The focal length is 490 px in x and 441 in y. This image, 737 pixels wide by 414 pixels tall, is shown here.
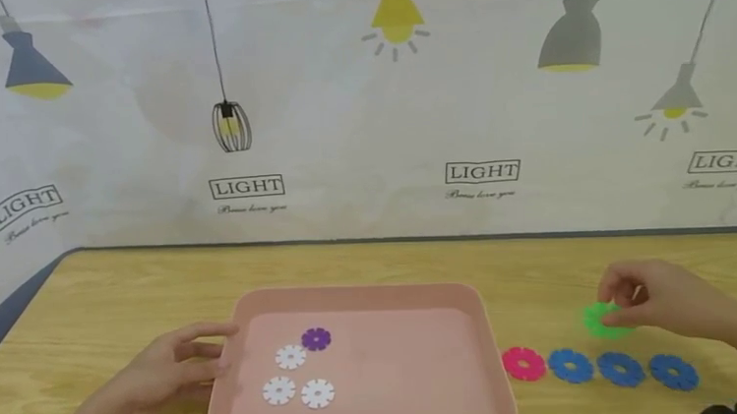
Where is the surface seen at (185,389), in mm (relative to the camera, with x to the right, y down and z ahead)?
(-174, 193, 462)

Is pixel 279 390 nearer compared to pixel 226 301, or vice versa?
pixel 279 390

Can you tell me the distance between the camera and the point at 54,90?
52.6 cm

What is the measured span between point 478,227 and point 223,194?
0.336 m

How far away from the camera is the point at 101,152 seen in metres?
0.572

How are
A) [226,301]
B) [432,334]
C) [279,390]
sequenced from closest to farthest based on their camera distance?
[279,390] < [432,334] < [226,301]

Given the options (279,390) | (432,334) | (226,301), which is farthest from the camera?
(226,301)

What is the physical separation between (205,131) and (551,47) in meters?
0.395

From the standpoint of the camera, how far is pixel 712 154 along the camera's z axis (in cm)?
61.6

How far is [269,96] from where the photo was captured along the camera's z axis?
0.543 m

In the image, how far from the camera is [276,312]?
0.571 metres

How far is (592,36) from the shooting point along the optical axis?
20.92 inches

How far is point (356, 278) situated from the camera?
62.2 centimetres

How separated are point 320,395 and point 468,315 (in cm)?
19.0

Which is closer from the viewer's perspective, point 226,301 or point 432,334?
point 432,334

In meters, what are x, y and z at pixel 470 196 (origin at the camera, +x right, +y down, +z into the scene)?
(0.129, -0.015, 0.640)

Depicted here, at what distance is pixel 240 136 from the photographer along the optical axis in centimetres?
56.2

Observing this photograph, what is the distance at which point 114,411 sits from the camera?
38.5cm

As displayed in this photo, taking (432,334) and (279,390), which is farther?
(432,334)

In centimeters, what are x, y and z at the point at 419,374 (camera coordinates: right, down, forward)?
(5.0, 18.7, 50.3)

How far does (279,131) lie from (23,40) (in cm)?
28.7

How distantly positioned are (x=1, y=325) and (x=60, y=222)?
0.155m

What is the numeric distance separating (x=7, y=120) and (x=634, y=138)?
72.4 centimetres
